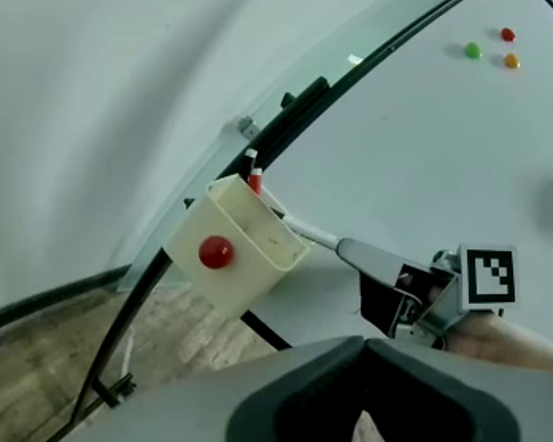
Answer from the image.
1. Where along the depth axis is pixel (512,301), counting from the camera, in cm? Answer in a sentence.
From where the picture was taken, pixel (512,301) is about 13.7 cm away.
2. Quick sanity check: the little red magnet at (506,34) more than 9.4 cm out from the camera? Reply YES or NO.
YES
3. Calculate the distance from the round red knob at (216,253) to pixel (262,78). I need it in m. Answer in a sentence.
From the round red knob at (216,253) to pixel (262,78) it is 0.867 m.
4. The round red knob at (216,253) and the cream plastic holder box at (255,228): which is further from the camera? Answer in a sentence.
Of the round red knob at (216,253) and the cream plastic holder box at (255,228), the more distant from the viewpoint is the cream plastic holder box.
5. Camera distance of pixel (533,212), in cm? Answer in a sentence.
The distance between the lens and pixel (533,212) is 23.3 cm.
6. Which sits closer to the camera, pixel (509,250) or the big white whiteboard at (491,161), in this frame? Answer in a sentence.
Pixel (509,250) and the big white whiteboard at (491,161) differ in depth, and the closer of them is pixel (509,250).
